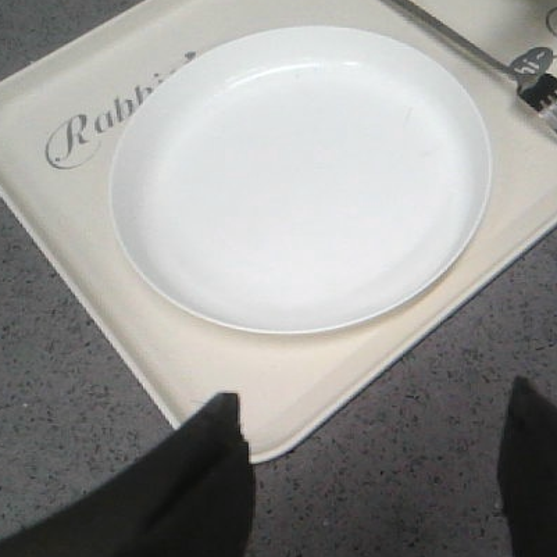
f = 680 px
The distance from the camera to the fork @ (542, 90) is 34.8 cm.
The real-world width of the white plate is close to 18.3 cm.
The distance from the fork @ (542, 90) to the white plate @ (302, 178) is 13.0 cm.
